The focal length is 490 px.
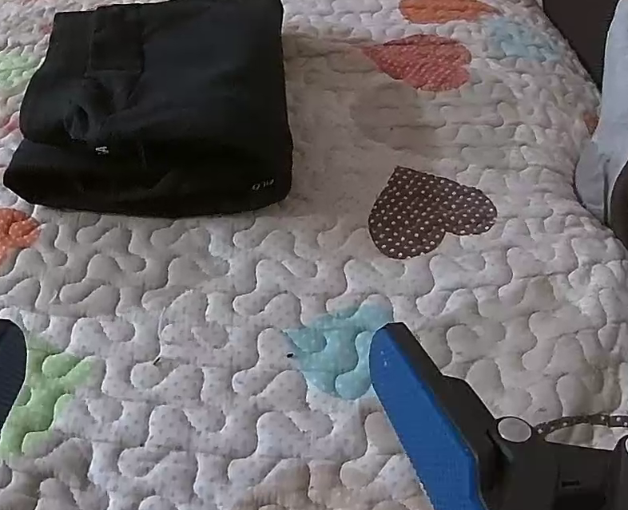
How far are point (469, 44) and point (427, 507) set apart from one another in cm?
37.2

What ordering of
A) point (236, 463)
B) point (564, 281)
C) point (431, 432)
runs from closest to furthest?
point (431, 432), point (236, 463), point (564, 281)

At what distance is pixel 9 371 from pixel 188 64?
23.7cm

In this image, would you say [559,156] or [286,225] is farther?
[559,156]

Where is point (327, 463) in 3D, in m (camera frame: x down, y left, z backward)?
(0.091, -0.010, -0.203)

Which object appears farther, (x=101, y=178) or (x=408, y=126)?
(x=408, y=126)

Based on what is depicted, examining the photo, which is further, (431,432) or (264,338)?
(264,338)

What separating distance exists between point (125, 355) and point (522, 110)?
0.33 metres

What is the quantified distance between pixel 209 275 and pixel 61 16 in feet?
0.76

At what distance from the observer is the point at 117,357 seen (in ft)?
0.74

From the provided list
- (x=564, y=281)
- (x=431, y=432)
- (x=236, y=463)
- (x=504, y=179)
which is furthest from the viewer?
(x=504, y=179)

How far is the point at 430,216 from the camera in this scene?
0.29 m

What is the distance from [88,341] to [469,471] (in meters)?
0.21

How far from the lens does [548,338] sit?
9.41 inches

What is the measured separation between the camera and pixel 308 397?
8.81 inches

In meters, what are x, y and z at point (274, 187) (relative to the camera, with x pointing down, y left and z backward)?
(-0.038, 0.022, -0.275)

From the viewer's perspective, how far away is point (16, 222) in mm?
270

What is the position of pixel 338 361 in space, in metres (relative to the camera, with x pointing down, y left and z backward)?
(0.051, -0.013, -0.236)

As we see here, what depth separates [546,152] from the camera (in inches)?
13.15

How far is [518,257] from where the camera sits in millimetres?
274

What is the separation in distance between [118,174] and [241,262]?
89mm

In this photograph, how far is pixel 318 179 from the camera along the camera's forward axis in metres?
0.31

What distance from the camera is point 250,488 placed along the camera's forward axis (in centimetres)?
19.3
